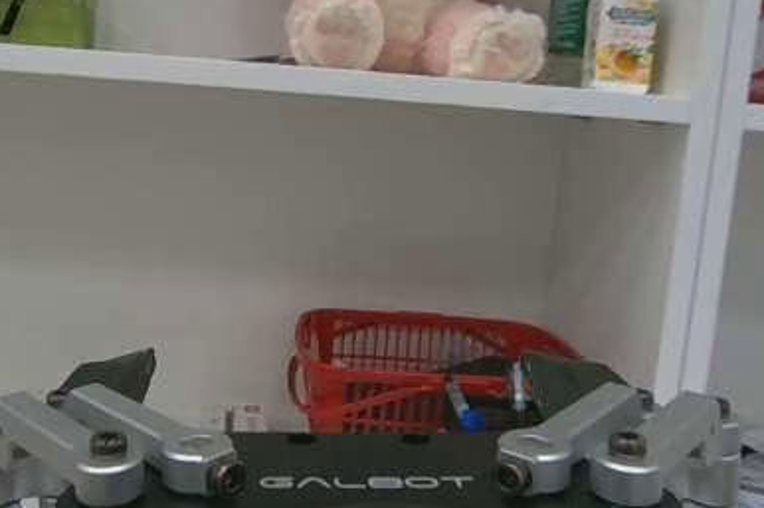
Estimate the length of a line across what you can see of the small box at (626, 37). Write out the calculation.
Real span ≈ 4.8 cm
Edge pixels: (586, 34), (655, 40)
Span in the image = √((655 - 586)² + (40 - 34)²) = 69 px
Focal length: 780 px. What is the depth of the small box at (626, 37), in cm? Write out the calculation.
Depth = focal length · real span / span in the image = 780 · 4.8 / 69 = 54.3 cm
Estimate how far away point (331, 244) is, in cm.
77.5
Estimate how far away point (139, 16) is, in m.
0.746
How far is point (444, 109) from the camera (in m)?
0.756
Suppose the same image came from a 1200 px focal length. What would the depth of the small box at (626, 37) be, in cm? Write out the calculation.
Depth = focal length · real span / span in the image = 1200 · 4.8 / 69 = 83.5 cm
